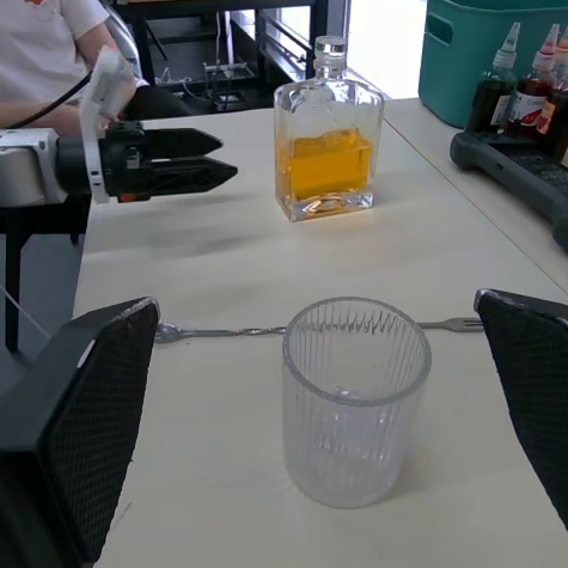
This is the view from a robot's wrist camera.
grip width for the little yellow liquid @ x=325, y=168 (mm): 88
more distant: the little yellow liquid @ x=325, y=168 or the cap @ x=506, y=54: cap
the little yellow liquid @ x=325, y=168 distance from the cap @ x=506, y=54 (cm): 26.6
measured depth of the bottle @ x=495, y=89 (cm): 52.8
